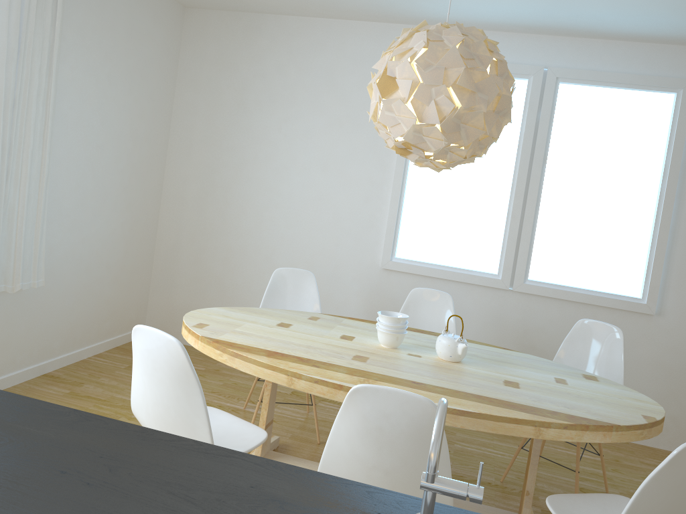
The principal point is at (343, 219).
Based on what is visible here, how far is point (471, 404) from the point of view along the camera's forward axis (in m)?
2.18

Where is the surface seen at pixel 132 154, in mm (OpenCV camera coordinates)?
(-1552, -477, 4368)

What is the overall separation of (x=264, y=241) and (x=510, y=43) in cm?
234

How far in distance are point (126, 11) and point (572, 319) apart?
374 cm

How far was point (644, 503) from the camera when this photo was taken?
169 centimetres

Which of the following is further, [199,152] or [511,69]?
[199,152]

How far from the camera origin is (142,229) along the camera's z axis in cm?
465

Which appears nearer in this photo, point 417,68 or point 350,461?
point 350,461

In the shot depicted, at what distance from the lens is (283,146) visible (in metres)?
4.60

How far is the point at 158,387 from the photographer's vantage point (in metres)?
1.98

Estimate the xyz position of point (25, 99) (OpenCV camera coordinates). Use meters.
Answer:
(-1.72, -0.65, 3.21)

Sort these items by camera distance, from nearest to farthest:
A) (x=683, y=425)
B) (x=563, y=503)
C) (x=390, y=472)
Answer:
1. (x=390, y=472)
2. (x=563, y=503)
3. (x=683, y=425)

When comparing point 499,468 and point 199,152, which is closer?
point 499,468

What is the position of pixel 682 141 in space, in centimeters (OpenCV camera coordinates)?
(224, -52, 391)

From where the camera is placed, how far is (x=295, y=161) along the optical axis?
15.0ft

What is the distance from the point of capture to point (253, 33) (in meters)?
4.64

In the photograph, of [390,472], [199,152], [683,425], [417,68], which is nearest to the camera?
[390,472]

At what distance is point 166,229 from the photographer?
4.85m

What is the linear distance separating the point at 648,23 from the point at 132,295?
408cm

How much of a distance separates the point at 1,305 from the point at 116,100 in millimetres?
1547

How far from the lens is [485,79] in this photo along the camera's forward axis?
2348 mm

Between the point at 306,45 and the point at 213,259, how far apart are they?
1831mm

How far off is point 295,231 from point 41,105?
1969 millimetres
